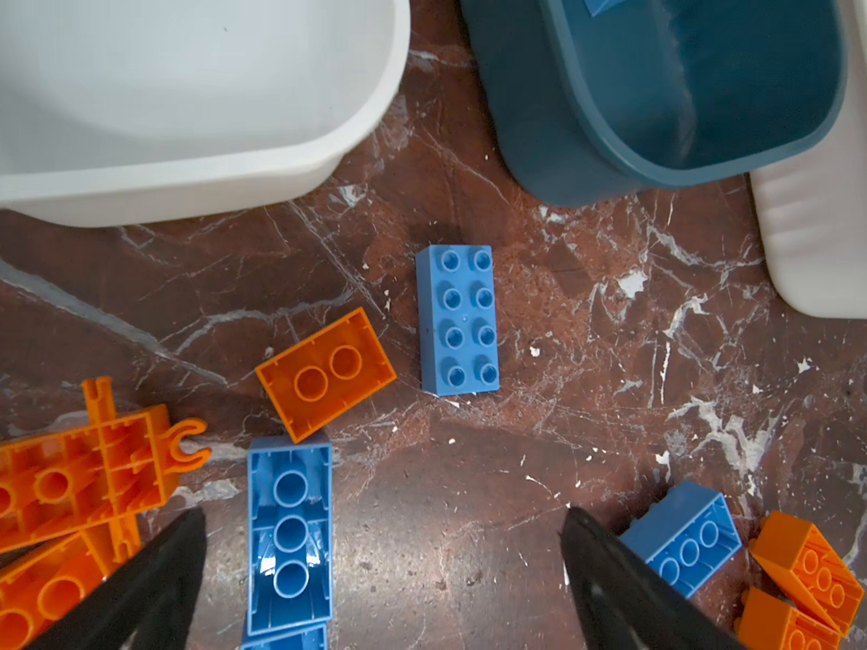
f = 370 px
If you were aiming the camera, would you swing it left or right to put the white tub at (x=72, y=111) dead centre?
Left
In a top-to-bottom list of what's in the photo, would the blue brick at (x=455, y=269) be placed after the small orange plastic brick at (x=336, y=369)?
No
